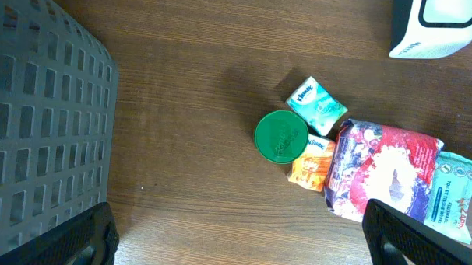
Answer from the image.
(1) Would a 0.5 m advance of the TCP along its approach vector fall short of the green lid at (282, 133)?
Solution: No
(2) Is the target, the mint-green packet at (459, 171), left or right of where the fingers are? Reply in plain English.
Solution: To grasp the mint-green packet at (459, 171), the jaws have to slide right.
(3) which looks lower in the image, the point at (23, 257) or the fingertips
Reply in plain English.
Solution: In the image, the point at (23, 257) appears lower than the fingertips.
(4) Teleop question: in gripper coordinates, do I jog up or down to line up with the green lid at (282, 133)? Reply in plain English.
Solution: To aim directly at the green lid at (282, 133), the end effector must shift, in its own frame, down.
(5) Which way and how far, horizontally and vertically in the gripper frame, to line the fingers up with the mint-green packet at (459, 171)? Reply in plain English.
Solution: To center the mint-green packet at (459, 171) on the tool axis, the gripper moves 11.7 in right and 5.3 in down.
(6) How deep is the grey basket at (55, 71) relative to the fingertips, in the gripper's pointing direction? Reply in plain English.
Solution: The remaining forward travel before the fingers are even with the grey basket at (55, 71) is 7.0 in.
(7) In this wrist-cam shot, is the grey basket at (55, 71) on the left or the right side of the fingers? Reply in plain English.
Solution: From the hand's current position, the grey basket at (55, 71) is to the left.
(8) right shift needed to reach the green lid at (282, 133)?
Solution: Yes
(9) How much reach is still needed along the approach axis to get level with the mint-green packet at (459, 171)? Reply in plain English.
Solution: Counting only the direction the gripper points, the mint-green packet at (459, 171) is ahead of the jaw tips by 8.2 in.
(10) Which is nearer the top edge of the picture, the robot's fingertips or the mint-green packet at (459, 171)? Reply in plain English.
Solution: The mint-green packet at (459, 171) is nearer the top of the picture than the robot's fingertips.
